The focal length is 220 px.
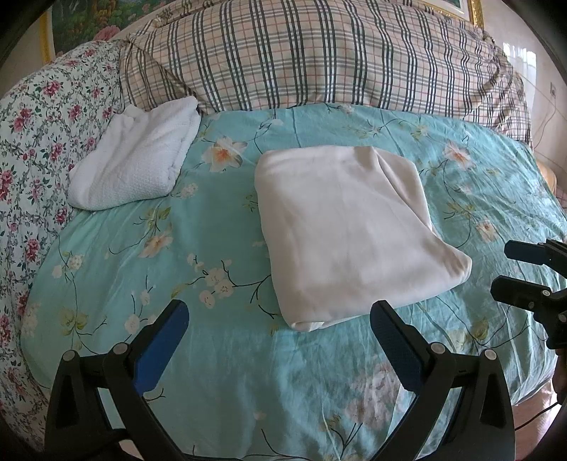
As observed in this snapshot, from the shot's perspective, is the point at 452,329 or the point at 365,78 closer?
the point at 452,329

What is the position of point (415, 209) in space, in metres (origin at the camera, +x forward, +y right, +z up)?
(0.292, 0.211, 0.043)

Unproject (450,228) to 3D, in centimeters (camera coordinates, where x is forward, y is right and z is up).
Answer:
(30.4, 30.6, 1.5)

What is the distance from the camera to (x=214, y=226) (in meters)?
0.329

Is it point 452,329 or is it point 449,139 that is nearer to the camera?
point 452,329

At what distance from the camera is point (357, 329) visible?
218 mm

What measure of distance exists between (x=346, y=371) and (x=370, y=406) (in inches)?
2.00

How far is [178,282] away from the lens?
271 millimetres

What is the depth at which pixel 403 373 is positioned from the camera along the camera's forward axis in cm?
6.5

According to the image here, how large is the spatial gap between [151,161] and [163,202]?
113mm

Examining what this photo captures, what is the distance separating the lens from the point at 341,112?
1.614 ft

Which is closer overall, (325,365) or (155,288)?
(325,365)

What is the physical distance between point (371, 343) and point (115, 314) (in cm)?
34.6

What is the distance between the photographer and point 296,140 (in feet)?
1.556

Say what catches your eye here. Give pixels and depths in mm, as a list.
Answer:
- plaid pillows (318, 57): 399 mm
- folded cream garment (347, 227): 282 mm
- folded white towel (139, 156): 397 mm
- teal floral bedsheet (219, 355): 215 mm

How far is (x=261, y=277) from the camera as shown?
0.272 metres

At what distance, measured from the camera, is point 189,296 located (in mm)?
258

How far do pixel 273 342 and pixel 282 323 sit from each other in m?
0.025
